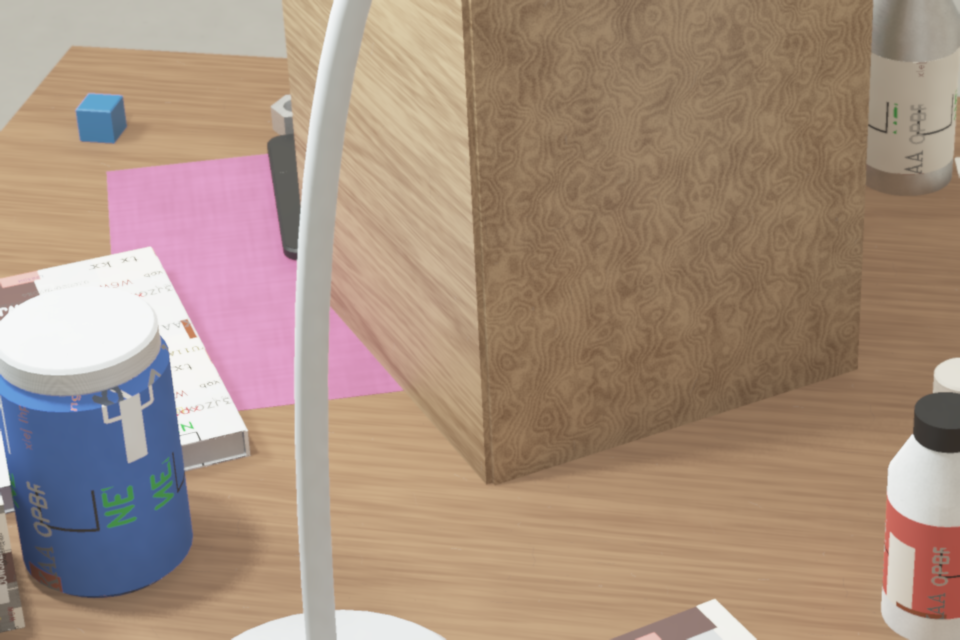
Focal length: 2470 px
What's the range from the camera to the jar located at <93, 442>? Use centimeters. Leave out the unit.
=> 114
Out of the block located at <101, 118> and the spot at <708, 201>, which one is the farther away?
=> block located at <101, 118>
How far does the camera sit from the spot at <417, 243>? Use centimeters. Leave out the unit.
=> 126
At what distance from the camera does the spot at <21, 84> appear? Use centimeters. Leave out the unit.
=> 386
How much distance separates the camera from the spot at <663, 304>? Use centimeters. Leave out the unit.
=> 126
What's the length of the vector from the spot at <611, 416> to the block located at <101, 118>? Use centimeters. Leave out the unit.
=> 48
